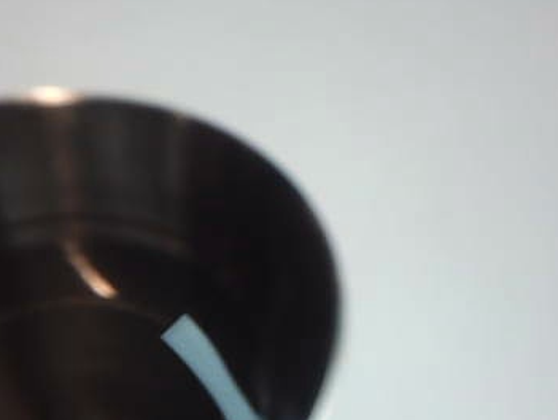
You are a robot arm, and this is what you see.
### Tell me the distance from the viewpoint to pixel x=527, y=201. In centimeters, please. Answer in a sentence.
Pixel x=527, y=201 appears at a camera distance of 23.3 cm.

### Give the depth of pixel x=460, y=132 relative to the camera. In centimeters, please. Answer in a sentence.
From the viewpoint of this photo, pixel x=460, y=132 is 25.7 cm away.

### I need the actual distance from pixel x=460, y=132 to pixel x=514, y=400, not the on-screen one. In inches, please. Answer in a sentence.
The straight-line distance between pixel x=460, y=132 and pixel x=514, y=400 is 4.1 in.

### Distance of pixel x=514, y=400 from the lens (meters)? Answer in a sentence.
Measured from the camera, pixel x=514, y=400 is 0.181 m away.

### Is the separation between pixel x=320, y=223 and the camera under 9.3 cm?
No

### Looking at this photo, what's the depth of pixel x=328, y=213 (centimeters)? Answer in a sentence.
Seen from the camera, pixel x=328, y=213 lies at a depth of 22.8 cm.

